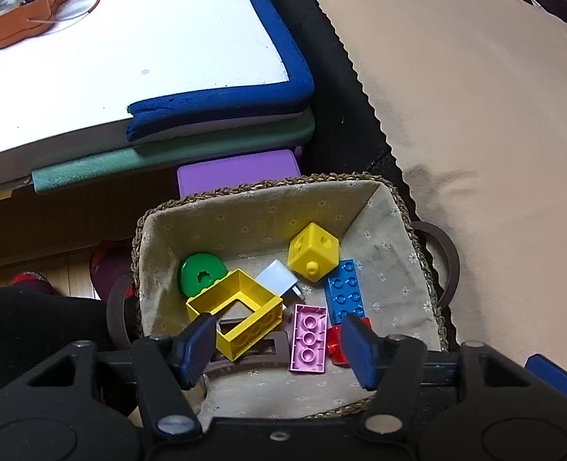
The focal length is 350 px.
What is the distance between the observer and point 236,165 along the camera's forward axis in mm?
411

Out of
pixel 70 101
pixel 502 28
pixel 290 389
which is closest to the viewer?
pixel 290 389

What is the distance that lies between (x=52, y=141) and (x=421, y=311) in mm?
414

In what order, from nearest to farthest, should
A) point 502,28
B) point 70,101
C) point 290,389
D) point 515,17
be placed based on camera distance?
1. point 290,389
2. point 70,101
3. point 502,28
4. point 515,17

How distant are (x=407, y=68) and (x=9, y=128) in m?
0.459

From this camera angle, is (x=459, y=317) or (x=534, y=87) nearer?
(x=459, y=317)

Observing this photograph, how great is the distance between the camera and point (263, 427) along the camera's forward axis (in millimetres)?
59

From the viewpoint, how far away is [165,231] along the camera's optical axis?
281 millimetres

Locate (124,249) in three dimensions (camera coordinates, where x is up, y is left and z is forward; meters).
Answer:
(-0.030, 0.259, 0.533)

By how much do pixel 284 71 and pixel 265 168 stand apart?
0.123m

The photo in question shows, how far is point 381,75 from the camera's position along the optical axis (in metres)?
0.330

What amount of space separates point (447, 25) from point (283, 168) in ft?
0.998

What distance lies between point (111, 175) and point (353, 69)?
0.296m

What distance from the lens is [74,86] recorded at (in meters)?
0.348

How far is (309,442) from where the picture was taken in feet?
0.181

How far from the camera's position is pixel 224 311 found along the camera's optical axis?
0.322 meters

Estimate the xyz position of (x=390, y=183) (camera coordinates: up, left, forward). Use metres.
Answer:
(0.043, -0.097, 0.308)

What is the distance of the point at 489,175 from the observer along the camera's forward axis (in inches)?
10.71

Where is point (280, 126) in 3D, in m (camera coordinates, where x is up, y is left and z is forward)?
(0.126, 0.004, 0.415)

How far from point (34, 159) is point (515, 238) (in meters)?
0.503

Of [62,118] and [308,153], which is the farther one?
[308,153]

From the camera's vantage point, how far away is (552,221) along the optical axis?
0.837ft
